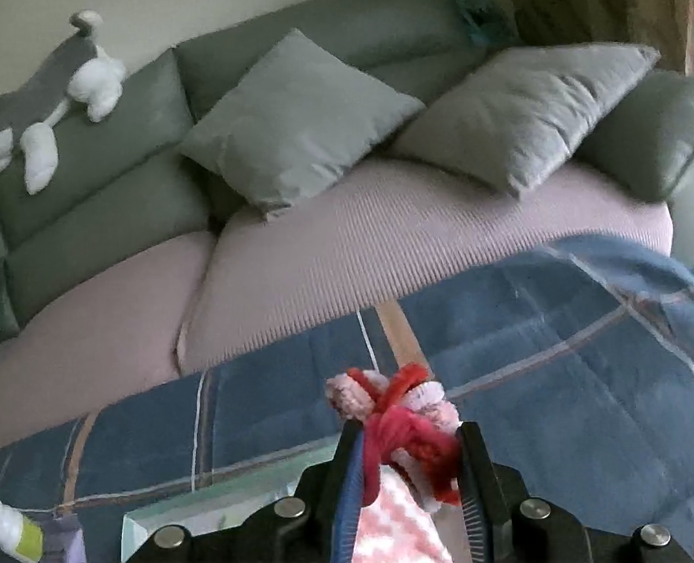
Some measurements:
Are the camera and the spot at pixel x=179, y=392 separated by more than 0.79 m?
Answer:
No
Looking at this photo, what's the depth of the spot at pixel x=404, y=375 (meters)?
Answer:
0.124 m
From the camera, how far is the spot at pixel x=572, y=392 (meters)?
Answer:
0.263 m
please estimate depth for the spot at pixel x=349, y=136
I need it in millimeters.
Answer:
735 mm
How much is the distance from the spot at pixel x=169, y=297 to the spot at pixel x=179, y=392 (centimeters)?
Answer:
31.0 cm
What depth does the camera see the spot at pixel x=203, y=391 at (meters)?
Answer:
0.416 m
